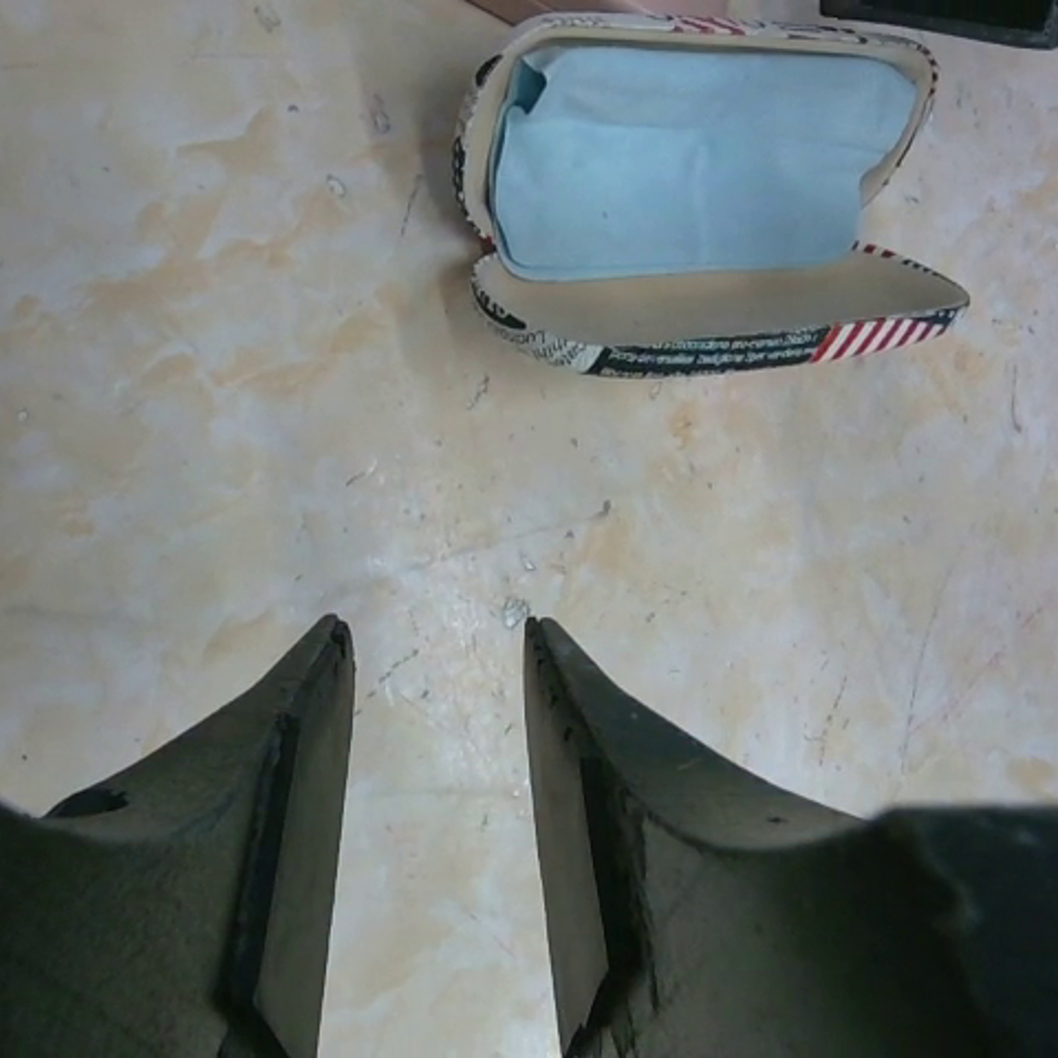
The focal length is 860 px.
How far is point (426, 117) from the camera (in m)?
0.245
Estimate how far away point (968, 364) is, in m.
0.328
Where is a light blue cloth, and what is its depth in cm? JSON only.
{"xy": [646, 159], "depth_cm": 25.5}
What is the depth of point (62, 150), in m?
0.209
